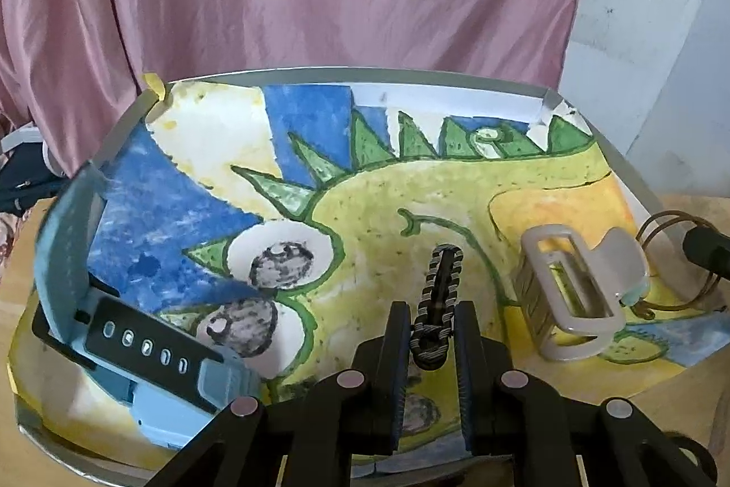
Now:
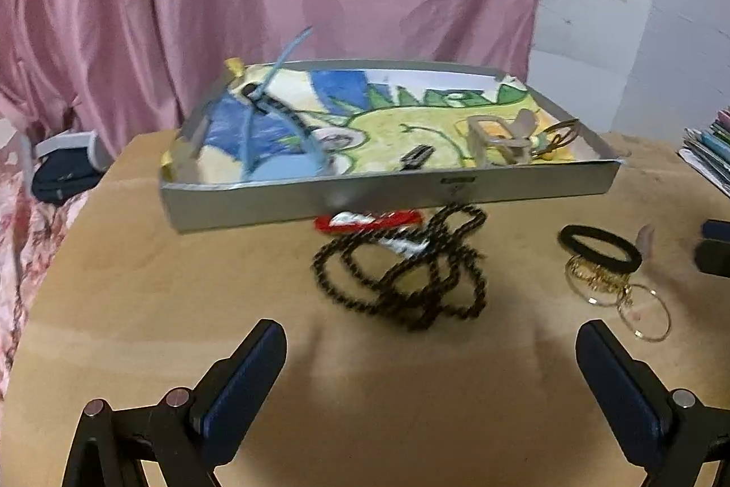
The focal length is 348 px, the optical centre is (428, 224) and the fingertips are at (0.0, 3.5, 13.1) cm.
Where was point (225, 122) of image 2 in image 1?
[123, 205]
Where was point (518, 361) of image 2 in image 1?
out of view
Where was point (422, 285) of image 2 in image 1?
out of view
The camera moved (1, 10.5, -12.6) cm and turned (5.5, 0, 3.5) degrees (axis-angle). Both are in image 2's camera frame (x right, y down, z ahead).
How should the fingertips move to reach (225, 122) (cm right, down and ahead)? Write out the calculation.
Same point in image 1: (123, 205)
Lens distortion: too large to triangulate
Estimated depth ≈ 26.6 cm
Right of the camera ≈ -18.3 cm
Down from the camera ≈ -9.2 cm
Offset = (right, down, depth) - fingertips = (-18.3, -9.2, 26.6) - (0.0, 3.5, 13.1) = (-18.3, -12.7, 13.5) cm
Between the fingers? no
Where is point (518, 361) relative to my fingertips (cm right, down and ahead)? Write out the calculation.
Same point in image 1: out of view, so can't triangulate
Estimated depth ≈ 15.2 cm
Right of the camera ≈ 4.3 cm
Down from the camera ≈ 6.5 cm
Offset = (right, down, depth) - fingertips = (4.3, 6.5, 15.2) - (0.0, 3.5, 13.1) = (4.3, 3.0, 2.1) cm
Between the fingers? no
